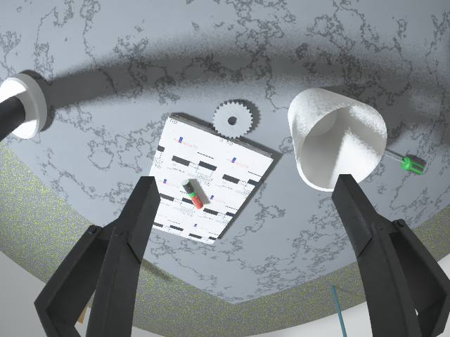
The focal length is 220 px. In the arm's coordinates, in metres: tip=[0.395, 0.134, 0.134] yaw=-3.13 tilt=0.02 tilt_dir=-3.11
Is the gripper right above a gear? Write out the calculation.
Gear: at (230, 111)
Where the gripper would land: (238, 113)
Offset right in the image ≈ -0.008 m
Offset up in the image ≈ 0.001 m
Image right, in the arm's axes = (cos(yaw), sin(yaw)) = (cos(-3.13), sin(-3.13)) = (-1.000, -0.012)
Image up, in the arm's axes = (-sin(yaw), cos(yaw)) = (0.012, -1.000)
Move = offset right × image right + offset up × image up = -0.008 × (-1.000, -0.012) + 0.001 × (0.012, -1.000) = (0.008, -0.001) m
New position = tip + move = (0.395, 0.134) + (0.008, -0.001) = (0.403, 0.133) m
Length of the move = √(0.008² + (-0.001)²) = 0.008 m
Lined up (within 0.02 m)? 0.008 < 0.02, so yes
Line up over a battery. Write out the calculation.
Battery: at (192, 194)
Where the gripper would land: (238, 113)
Offset right in the image ≈ -0.055 m
Offset up in the image ≈ -0.097 m
Image right, in the arm's axes = (cos(yaw), sin(yaw)) = (cos(-3.13), sin(-3.13)) = (-1.000, -0.012)
Image up, in the arm's axes = (-sin(yaw), cos(yaw)) = (0.012, -1.000)
Move = offset right × image right + offset up × image up = -0.055 × (-1.000, -0.012) + (-0.097) × (0.012, -1.000) = (0.054, 0.098) m
New position = tip + move = (0.395, 0.134) + (0.054, 0.098) = (0.449, 0.232) m
Length of the move = √(0.054² + 0.098²) = 0.112 m
Lined up before moving (within 0.02 m)? 0.112 ≥ 0.02, so no
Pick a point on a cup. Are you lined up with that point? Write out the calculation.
Cup: at (335, 137)
Where the gripper would land: (238, 113)
Offset right in the image ≈ 0.109 m
Offset up in the image ≈ -0.022 m
Image right, in the arm's axes = (cos(yaw), sin(yaw)) = (cos(-3.13), sin(-3.13)) = (-1.000, -0.012)
Image up, in the arm's axes = (-sin(yaw), cos(yaw)) = (0.012, -1.000)
Move = offset right × image right + offset up × image up = 0.109 × (-1.000, -0.012) + (-0.022) × (0.012, -1.000) = (-0.109, 0.021) m
New position = tip + move = (0.395, 0.134) + (-0.109, 0.021) = (0.286, 0.155) m
Length of the move = √((-0.109)² + 0.021²) = 0.111 m
Lined up (within 0.02 m)? 0.111 ≥ 0.02, so no
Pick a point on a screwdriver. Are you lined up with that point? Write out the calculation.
Screwdriver: at (409, 164)
Where the gripper would land: (238, 113)
Offset right in the image ≈ 0.254 m
Offset up in the image ≈ -0.061 m
Image right, in the arm's axes = (cos(yaw), sin(yaw)) = (cos(-3.13), sin(-3.13)) = (-1.000, -0.012)
Image up, in the arm's axes = (-sin(yaw), cos(yaw)) = (0.012, -1.000)
Move = offset right × image right + offset up × image up = 0.254 × (-1.000, -0.012) + (-0.061) × (0.012, -1.000) = (-0.255, 0.058) m
New position = tip + move = (0.395, 0.134) + (-0.255, 0.058) = (0.140, 0.192) m
Length of the move = √((-0.255)² + 0.058²) = 0.262 m
Lined up (within 0.02 m)? 0.262 ≥ 0.02, so no
